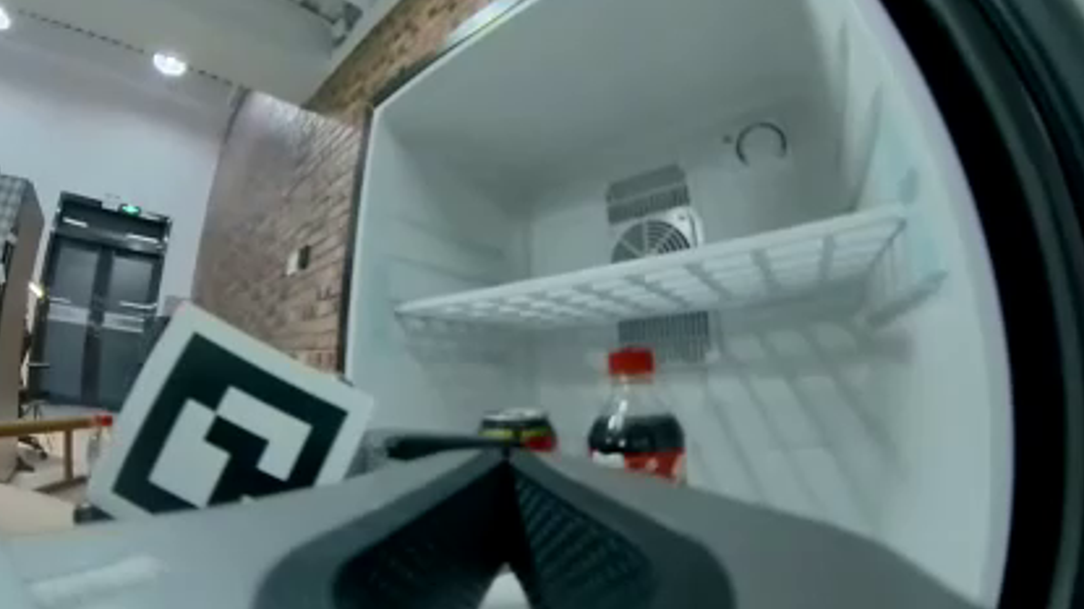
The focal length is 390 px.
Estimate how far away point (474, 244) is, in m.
0.431
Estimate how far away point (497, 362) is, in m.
0.421
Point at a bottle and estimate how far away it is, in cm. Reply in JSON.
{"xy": [636, 435], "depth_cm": 21.1}
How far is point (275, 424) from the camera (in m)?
0.094
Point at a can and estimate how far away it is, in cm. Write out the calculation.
Pixel: (531, 429)
Edge pixels: (481, 429), (552, 429)
Size in pixels = 552 - 481 = 71 px
Actual size ≈ 5.3 cm
Depth = focal length * actual size / size in pixels = 390 * 5.3 / 71 = 29.1 cm
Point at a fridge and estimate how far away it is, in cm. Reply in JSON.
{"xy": [769, 82], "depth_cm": 28.2}
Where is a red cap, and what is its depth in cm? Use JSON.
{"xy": [636, 362], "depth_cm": 23.4}
